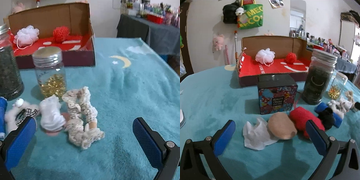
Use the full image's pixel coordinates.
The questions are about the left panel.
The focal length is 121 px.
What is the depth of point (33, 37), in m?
0.398
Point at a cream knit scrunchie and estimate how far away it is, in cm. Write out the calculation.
Location: (82, 115)
Endpoints: (66, 123), (97, 113)
Size in pixels = sqrt((97 - 66)**2 + (123 - 113)**2) = 33 px
True size ~ 4.0 cm
Depth = focal length * true size / size in pixels = 121 * 4.0 / 33 = 14.7 cm
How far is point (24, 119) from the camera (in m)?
0.098
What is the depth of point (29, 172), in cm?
9.7
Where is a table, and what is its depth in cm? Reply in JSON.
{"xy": [143, 96], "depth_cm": 18.5}
